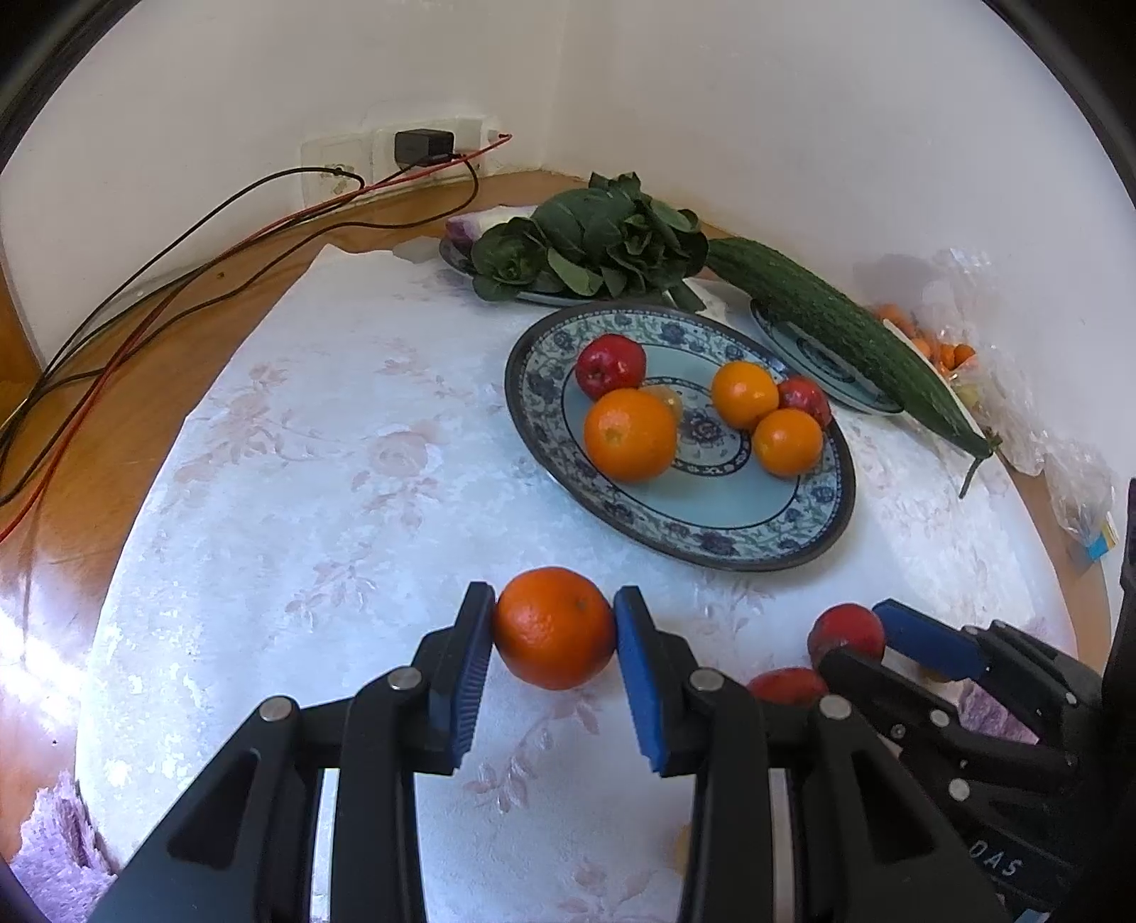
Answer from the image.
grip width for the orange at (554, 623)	3.1 centimeters
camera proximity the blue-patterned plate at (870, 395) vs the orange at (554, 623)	The orange
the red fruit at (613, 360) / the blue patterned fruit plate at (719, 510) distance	7.7 centimeters
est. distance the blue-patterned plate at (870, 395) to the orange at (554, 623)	30.5 centimeters
